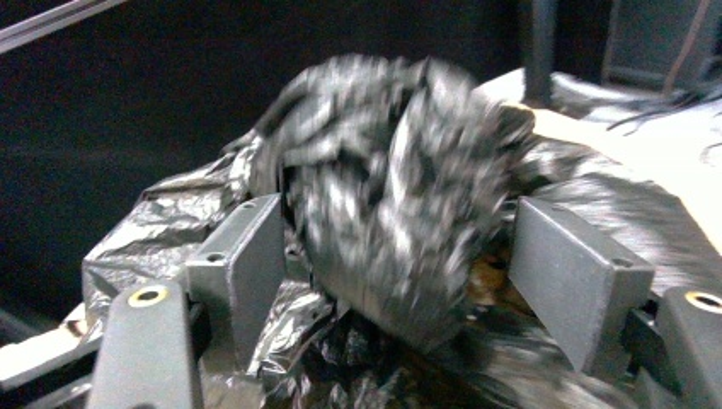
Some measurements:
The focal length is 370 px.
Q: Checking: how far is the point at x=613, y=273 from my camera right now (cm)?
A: I'd estimate 7.1 centimeters.
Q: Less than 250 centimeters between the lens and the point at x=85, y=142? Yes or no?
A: yes
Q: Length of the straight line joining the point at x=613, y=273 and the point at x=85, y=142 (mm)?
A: 1355 millimeters
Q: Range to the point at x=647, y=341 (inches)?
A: 2.7 inches or so.
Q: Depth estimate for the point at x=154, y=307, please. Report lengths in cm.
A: Roughly 6.7 centimeters.
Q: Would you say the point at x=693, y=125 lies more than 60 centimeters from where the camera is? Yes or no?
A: yes
